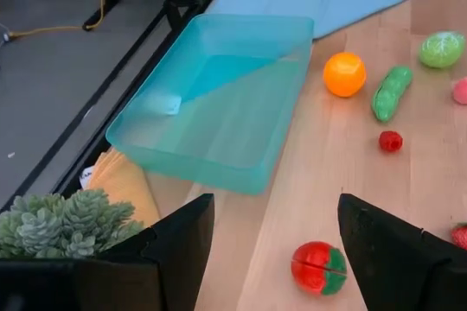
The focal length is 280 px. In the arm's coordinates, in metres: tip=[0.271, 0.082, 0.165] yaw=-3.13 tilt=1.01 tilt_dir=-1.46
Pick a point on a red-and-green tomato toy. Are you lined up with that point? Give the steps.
Red-and-green tomato toy: at (318, 267)
Spot straight below the gripper: (295, 300)
Gap right in the image ≈ 0.022 m
Gap up in the image ≈ 0.017 m
Image right, in the arm's axes = (cos(yaw), sin(yaw)) = (cos(-3.13), sin(-3.13)) = (-1.000, -0.012)
Image up, in the arm's axes = (-sin(yaw), cos(yaw)) = (0.012, -1.000)
Move = gap right × image right + gap up × image up = 0.022 × (-1.000, -0.012) + 0.017 × (0.012, -1.000) = (-0.022, -0.017) m
New position = tip + move = (0.271, 0.082) + (-0.022, -0.017) = (0.249, 0.065) m
Distance to move = √((-0.022)² + (-0.017)²) = 0.028 m
Lined up (within 0.02 m)? 0.028 ≥ 0.02, so no
